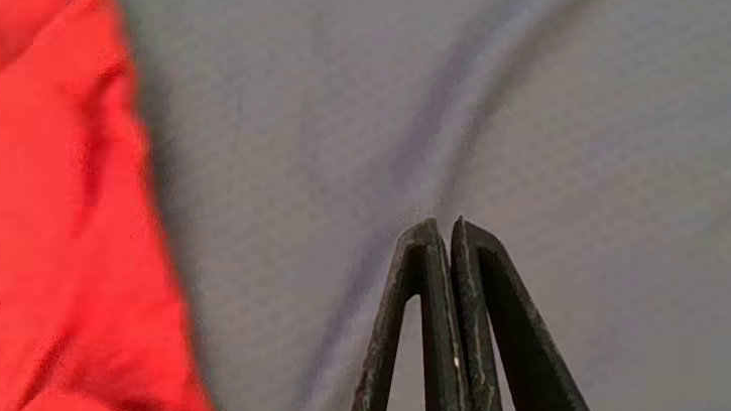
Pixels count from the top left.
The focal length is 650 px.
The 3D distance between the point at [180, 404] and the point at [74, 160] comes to 0.109 metres.
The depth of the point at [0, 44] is 0.288 metres.
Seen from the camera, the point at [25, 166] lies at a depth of 0.272 metres.
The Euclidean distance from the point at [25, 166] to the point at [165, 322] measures 0.086 metres.
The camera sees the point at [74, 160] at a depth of 0.272 metres.
